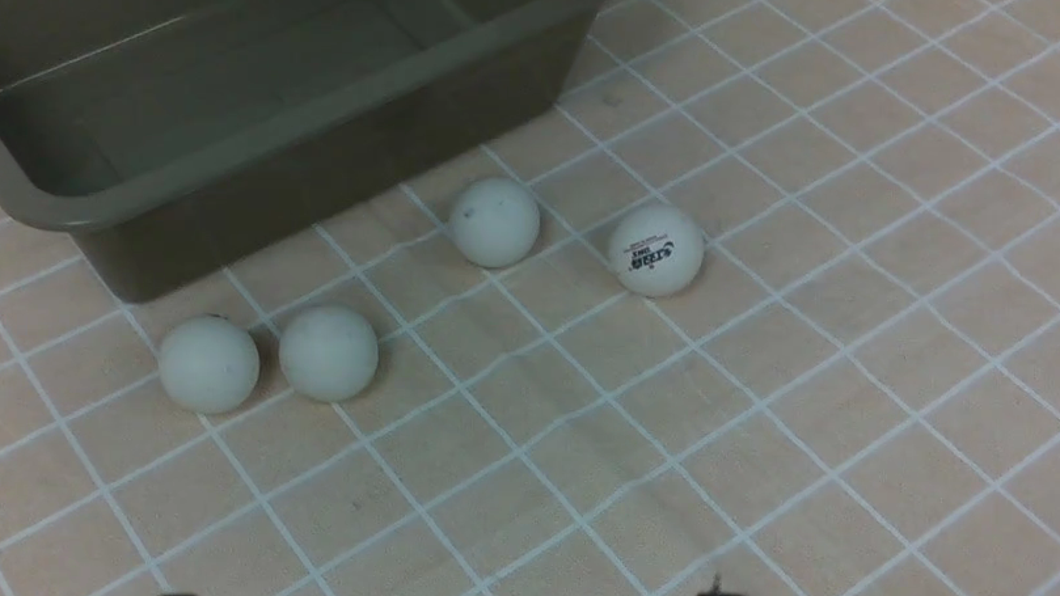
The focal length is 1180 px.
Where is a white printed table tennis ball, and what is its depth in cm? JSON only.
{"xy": [208, 351], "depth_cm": 45.8}
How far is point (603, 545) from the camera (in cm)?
44.8
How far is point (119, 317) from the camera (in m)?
0.514
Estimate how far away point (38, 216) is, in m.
0.426
